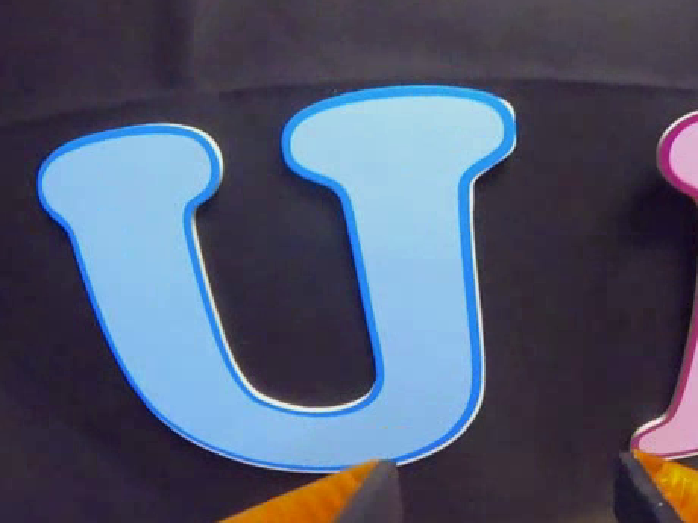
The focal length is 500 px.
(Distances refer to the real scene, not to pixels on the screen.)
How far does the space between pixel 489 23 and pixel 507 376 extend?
0.807ft

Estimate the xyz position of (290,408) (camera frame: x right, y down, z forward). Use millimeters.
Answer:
(-48, 118, 337)

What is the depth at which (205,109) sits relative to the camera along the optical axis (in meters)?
0.279

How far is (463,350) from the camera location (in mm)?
292

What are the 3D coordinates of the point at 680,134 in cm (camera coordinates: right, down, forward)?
(17.8, -8.2, 21.4)

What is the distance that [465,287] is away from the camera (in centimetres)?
27.6

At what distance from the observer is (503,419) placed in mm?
310

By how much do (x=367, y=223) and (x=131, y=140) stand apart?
0.174 m

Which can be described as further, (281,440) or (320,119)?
(281,440)

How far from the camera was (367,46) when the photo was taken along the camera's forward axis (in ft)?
0.809

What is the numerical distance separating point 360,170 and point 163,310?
0.593 feet

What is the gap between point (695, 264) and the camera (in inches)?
9.35

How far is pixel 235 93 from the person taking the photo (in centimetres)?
27.3

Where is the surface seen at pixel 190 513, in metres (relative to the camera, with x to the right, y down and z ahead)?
(-0.211, 0.319, 0.475)

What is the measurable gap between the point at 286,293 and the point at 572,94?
0.216m

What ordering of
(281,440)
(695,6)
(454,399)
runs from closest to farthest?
1. (695,6)
2. (454,399)
3. (281,440)

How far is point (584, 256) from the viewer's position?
0.255 meters

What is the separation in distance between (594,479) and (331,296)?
0.269m

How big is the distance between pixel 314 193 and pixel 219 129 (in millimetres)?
76

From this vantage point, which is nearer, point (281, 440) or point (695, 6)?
point (695, 6)

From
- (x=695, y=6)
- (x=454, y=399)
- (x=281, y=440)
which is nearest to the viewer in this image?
(x=695, y=6)

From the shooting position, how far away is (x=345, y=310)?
0.984 feet

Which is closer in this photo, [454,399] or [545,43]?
[545,43]
